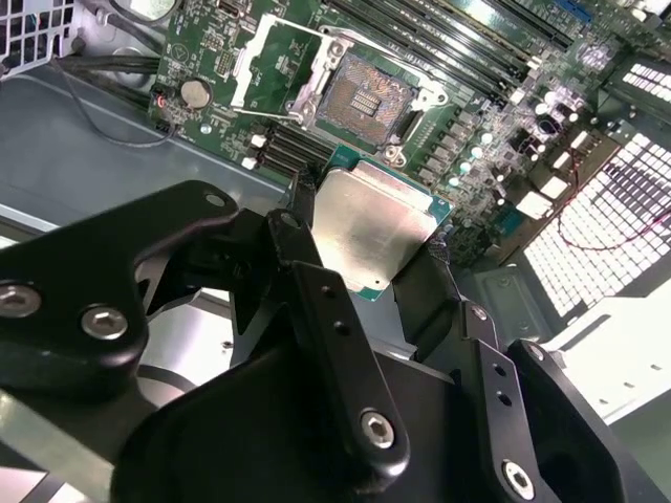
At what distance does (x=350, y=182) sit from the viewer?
13.8 centimetres

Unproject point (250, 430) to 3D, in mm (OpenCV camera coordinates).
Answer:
(-13, 28, 64)

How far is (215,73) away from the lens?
0.969 ft

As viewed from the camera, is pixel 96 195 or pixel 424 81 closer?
pixel 96 195

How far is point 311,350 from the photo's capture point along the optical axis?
7.5 cm

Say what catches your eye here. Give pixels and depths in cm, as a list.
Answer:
- cpu cover [274, 62]: 29.0 cm

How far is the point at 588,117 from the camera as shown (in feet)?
0.988

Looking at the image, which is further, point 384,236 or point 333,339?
point 384,236

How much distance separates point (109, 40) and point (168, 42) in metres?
0.052

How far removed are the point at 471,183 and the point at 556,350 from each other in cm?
14.5

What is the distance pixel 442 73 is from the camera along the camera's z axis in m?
0.289

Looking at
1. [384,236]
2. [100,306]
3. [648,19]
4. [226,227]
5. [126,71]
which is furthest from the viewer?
[126,71]

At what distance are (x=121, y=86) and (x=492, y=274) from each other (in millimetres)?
324

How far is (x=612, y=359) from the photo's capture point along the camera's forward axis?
460 mm

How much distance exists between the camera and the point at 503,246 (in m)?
0.349

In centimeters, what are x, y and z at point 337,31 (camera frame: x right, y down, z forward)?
(0.2, -14.5, 27.4)

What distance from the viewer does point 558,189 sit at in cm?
30.8

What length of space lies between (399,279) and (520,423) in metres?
0.080
